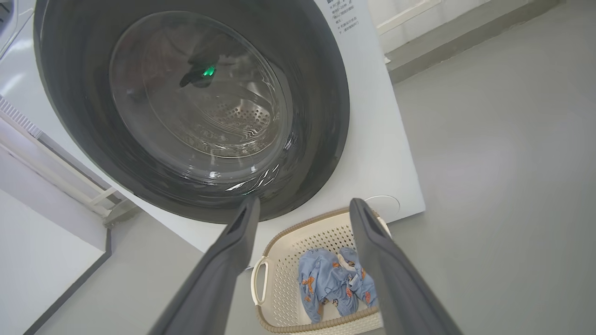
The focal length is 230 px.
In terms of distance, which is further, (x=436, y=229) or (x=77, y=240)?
(x=77, y=240)

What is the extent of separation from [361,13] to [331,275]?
17.44 inches

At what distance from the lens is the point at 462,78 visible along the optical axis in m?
0.84

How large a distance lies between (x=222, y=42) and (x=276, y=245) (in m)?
0.42

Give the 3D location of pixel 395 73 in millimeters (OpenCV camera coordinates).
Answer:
(449, -425, 1039)

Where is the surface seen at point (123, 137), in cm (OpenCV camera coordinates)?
(-30.4, -5.1, 39.8)

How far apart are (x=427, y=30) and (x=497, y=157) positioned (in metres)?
0.89

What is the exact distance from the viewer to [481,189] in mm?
505

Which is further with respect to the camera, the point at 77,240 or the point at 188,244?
the point at 77,240

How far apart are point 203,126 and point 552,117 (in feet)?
2.69

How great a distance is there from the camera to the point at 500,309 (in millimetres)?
345

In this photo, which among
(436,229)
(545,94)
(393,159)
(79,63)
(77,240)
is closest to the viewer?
(79,63)

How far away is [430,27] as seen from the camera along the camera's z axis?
3.645 feet

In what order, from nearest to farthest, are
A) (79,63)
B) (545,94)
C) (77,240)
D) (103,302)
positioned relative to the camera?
(79,63) < (545,94) < (103,302) < (77,240)

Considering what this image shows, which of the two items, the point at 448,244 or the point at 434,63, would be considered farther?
the point at 434,63

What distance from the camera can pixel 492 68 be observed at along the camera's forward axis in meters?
0.79

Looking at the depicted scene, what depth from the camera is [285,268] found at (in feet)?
1.78

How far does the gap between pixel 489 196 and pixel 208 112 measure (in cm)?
60.5

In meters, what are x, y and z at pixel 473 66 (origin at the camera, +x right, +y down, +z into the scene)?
(0.682, -0.386, 0.862)

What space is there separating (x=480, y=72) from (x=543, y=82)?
210mm

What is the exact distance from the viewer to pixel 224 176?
468 mm

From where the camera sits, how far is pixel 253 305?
581 millimetres

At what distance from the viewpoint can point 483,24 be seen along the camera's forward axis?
915 mm
